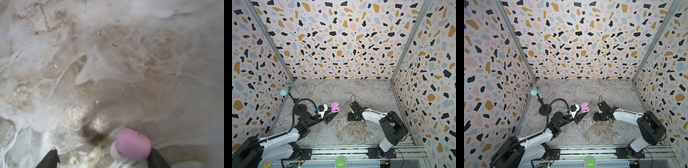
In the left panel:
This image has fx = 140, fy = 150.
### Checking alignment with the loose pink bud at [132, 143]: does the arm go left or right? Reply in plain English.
Relative to my fingers, the loose pink bud at [132, 143] is on my right.

